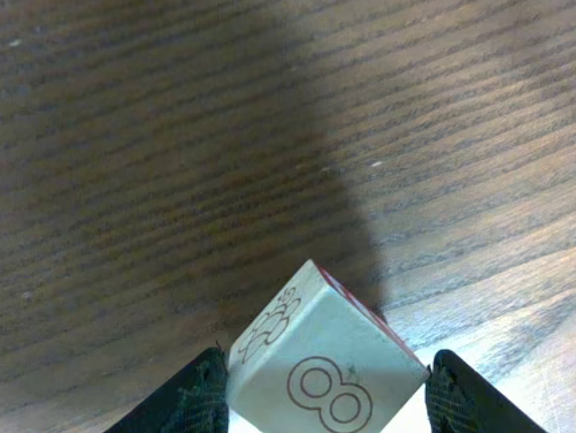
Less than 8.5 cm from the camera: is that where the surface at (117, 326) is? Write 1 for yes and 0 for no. 0
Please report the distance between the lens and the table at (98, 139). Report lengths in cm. 10.9 cm.
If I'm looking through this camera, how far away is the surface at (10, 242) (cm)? 11.0 cm.
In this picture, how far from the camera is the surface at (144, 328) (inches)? 4.4 in.
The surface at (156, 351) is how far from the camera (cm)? 11.3 cm.
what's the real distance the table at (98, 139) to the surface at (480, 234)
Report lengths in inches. 4.0 in.
